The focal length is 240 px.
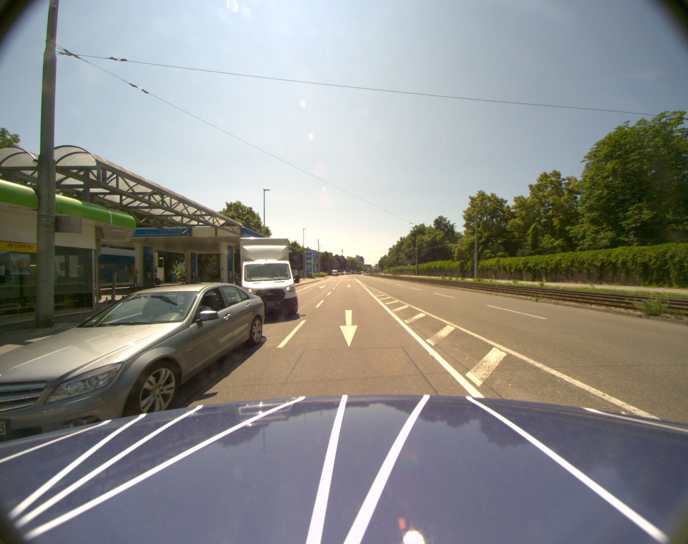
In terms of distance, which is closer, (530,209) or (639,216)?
(639,216)

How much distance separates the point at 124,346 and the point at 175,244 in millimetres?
27986

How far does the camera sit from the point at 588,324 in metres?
7.27

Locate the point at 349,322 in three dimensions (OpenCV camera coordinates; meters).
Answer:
(0.13, 1.58, 7.97)

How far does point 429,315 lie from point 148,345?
8.00m

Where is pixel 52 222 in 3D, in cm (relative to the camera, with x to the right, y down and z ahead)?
(-850, -151, 700)

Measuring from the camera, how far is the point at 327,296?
56.0 feet

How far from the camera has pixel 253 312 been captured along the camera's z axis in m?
5.36

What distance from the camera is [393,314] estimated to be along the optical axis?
910cm

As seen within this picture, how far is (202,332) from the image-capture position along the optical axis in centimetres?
340

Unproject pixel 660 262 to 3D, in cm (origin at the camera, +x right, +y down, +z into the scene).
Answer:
(2132, -82, 1635)

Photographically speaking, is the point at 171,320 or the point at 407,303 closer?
the point at 171,320

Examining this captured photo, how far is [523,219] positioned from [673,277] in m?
22.5

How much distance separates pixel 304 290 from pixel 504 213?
37919mm

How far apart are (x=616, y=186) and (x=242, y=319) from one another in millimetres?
30871

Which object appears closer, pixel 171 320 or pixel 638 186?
pixel 171 320

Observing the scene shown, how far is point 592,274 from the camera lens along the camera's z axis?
21112mm

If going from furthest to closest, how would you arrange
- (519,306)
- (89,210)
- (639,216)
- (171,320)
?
(639,216) > (519,306) > (89,210) > (171,320)

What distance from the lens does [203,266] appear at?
52.4 m

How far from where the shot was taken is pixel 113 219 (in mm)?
8927

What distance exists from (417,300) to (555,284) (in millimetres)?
18256

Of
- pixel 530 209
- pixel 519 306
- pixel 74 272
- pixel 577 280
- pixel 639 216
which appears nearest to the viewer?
pixel 519 306

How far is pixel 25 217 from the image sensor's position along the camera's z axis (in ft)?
24.0
